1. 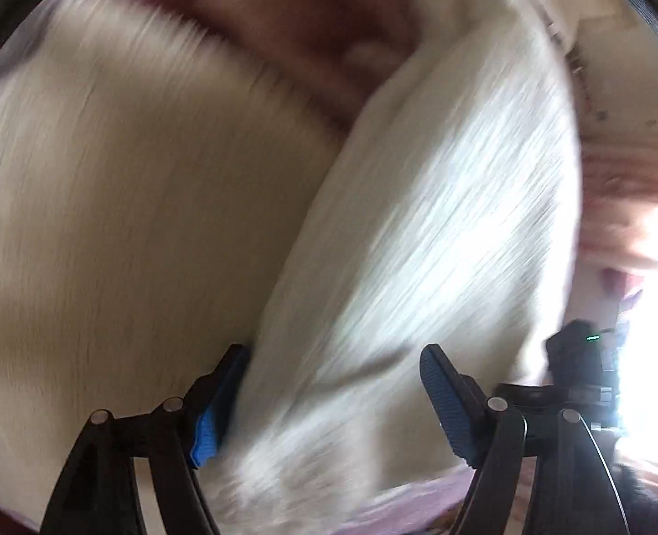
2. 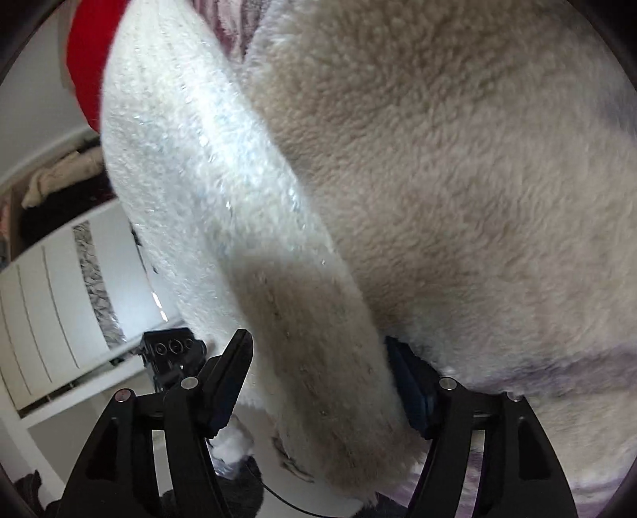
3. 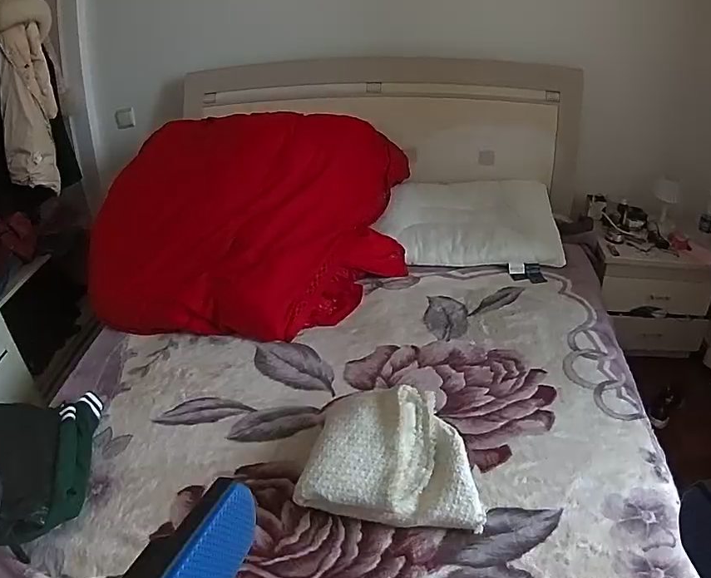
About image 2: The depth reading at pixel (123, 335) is 43 inches.
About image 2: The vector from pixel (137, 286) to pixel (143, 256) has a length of 7 inches.
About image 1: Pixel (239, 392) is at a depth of 4 inches.
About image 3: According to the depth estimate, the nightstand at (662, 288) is 65 inches from the camera.
